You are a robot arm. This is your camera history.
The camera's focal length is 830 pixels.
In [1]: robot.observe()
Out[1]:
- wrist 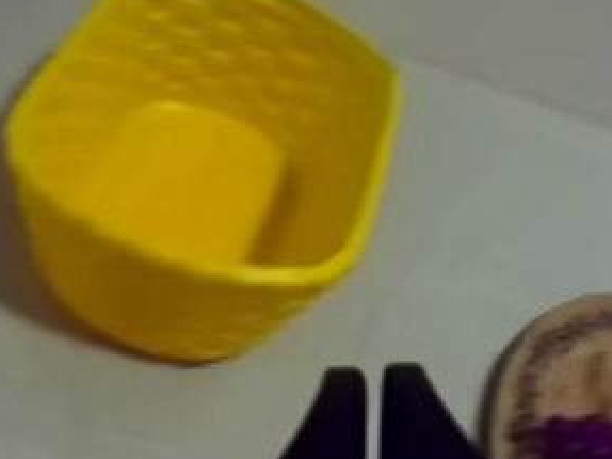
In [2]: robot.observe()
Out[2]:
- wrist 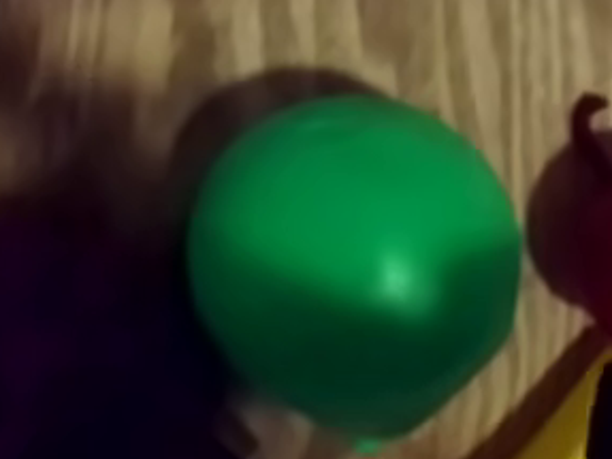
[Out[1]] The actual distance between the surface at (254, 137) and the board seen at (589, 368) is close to 0.293 m.
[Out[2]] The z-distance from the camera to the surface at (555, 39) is 0.205 m.
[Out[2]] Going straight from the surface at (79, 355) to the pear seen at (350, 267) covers 0.057 m.
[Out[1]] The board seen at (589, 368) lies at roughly 0.564 m from the camera.
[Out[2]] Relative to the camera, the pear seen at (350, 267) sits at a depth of 0.147 m.
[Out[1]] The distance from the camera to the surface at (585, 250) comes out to 0.653 m.
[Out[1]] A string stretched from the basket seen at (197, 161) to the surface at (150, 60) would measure 0.076 m.
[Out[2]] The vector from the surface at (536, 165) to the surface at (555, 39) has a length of 0.034 m.
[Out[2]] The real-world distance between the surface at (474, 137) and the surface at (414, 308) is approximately 0.076 m.
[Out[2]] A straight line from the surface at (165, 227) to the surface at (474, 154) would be 0.081 m long.
